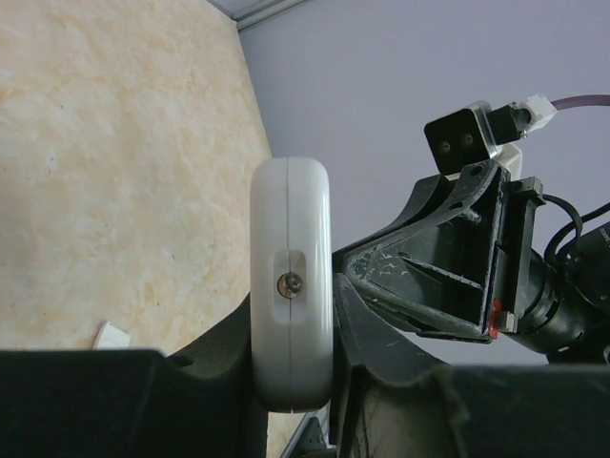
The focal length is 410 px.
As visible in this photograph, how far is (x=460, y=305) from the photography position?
0.704 feet

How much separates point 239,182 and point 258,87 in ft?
1.004

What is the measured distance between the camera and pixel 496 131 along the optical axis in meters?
0.272

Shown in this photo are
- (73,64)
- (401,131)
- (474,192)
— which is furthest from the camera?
(401,131)

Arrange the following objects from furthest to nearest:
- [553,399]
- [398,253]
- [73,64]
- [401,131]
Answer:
[401,131], [73,64], [398,253], [553,399]

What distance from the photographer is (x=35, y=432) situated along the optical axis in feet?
0.112

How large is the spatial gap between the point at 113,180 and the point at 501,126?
0.340m

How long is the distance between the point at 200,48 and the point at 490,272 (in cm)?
57.5

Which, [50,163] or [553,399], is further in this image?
[50,163]

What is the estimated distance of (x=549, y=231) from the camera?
0.726 meters

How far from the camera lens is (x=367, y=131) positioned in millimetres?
801

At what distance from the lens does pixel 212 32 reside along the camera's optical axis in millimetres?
684

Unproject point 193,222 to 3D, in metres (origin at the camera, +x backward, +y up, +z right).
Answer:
(-0.505, 0.008, -0.137)

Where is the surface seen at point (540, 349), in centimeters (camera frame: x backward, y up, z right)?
(-29.1, -8.6, 16.8)

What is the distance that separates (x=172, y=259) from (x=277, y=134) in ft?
1.561

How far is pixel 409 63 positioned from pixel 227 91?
1.116 ft

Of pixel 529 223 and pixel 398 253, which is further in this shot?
pixel 529 223

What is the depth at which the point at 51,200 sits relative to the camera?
32.8 centimetres

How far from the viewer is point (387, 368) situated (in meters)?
0.073

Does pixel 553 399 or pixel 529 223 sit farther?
pixel 529 223

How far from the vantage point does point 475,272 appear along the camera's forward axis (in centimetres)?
21.8

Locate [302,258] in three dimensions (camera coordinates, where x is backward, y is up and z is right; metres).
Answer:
(-0.084, -0.006, 0.000)

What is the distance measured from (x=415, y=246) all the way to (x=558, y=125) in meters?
0.650
